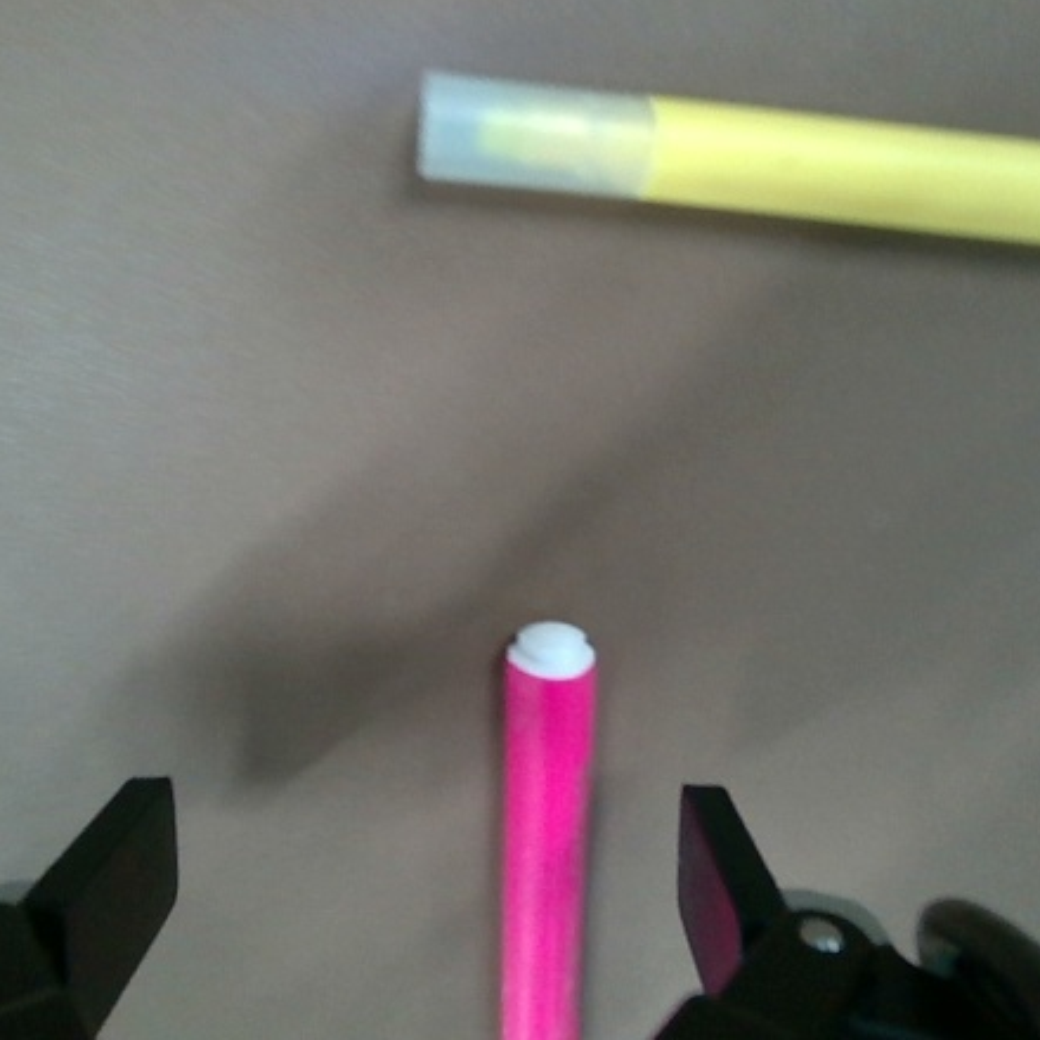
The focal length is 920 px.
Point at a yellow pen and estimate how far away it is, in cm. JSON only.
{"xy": [518, 135], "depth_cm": 14.0}
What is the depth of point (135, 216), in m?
0.14
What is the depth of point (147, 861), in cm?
13.7
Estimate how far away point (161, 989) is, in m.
0.18
